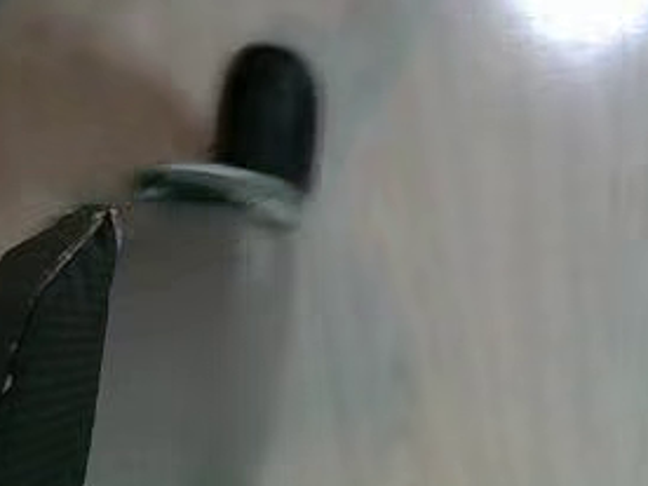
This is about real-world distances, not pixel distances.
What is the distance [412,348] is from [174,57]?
255 millimetres

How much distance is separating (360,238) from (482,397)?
0.142 m

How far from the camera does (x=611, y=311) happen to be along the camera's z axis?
2.180 feet

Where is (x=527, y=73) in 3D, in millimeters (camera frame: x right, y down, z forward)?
(135, -112, 624)

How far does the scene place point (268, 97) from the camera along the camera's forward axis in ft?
1.910

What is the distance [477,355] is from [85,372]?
591 millimetres

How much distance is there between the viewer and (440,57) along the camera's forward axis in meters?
0.618

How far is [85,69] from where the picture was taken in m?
0.615

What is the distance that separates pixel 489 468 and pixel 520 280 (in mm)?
136

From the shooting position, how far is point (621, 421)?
68.3 centimetres

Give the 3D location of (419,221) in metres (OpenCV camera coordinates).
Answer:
(0.064, -0.015, 0.647)

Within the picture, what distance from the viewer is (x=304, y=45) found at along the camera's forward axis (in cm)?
61.6

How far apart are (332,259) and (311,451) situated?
0.137m

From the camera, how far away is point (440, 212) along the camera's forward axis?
2.120 feet

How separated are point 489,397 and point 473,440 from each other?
0.106 ft

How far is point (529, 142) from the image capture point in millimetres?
636

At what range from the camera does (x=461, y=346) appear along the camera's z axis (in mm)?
669

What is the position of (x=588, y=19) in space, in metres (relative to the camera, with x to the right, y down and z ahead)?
(0.174, -0.146, 0.611)
